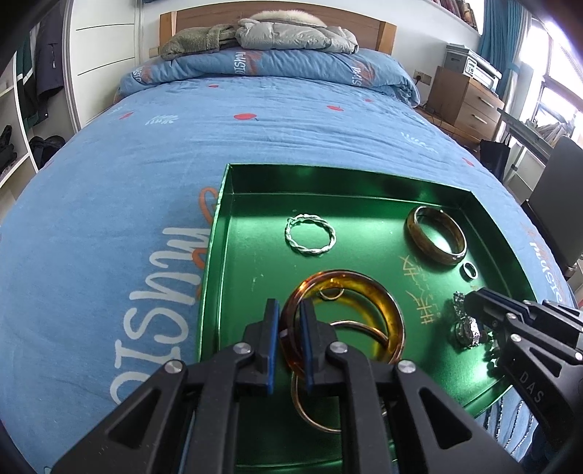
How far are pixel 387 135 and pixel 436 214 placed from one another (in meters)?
0.276

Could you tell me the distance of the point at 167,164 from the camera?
236 mm

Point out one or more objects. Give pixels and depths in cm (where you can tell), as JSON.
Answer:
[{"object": "silver metal watch", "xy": [465, 330], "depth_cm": 12.4}, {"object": "twisted silver bracelet", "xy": [310, 233]}, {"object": "small silver ring", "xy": [469, 271]}, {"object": "blue duvet", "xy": [145, 164], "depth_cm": 23.8}, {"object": "thin gold bangle", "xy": [310, 412]}, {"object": "wooden nightstand", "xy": [463, 98]}]

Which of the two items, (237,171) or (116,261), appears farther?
(237,171)

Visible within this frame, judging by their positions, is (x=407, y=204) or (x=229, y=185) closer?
(x=229, y=185)

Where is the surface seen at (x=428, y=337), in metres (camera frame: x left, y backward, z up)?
(-0.100, -0.129, -0.066)

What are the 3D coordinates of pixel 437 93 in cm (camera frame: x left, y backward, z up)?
(-116.1, -114.1, 118.8)

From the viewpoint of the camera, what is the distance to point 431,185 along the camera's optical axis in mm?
211

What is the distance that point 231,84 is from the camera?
2.040 ft

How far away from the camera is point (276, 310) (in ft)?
0.360

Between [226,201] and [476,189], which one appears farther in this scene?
[476,189]

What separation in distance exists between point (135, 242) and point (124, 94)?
113.7 cm

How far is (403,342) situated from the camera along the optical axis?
0.113 meters

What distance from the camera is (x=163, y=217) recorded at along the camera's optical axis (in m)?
0.178

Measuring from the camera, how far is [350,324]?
0.422ft

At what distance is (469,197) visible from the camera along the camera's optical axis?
0.221m

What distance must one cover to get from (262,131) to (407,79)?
1.075 meters

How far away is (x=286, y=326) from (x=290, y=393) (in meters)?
0.039
